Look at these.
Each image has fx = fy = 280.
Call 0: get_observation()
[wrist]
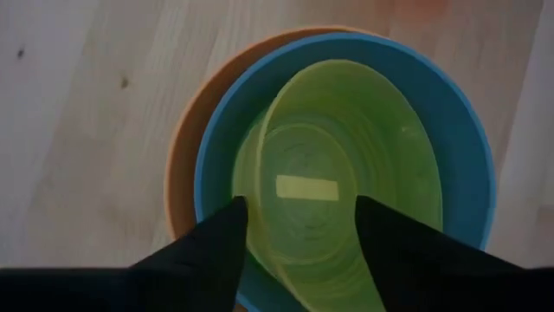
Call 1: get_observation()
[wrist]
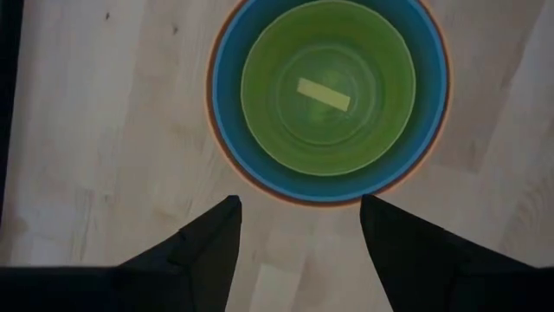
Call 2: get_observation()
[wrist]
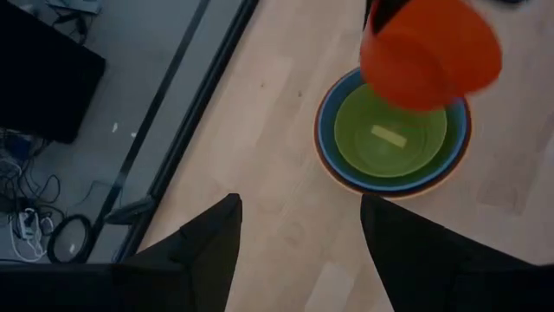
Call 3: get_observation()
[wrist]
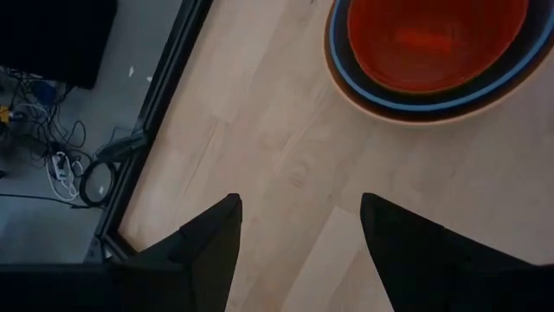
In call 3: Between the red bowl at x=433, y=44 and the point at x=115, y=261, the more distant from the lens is the point at x=115, y=261.
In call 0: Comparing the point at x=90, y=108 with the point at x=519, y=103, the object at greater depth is the point at x=519, y=103.
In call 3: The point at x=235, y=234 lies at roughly 9.6 centimetres from the camera.
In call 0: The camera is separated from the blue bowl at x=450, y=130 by 15.3 centimetres.
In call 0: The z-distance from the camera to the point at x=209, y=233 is 7.2 centimetres.
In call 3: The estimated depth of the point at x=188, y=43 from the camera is 42.0 centimetres.
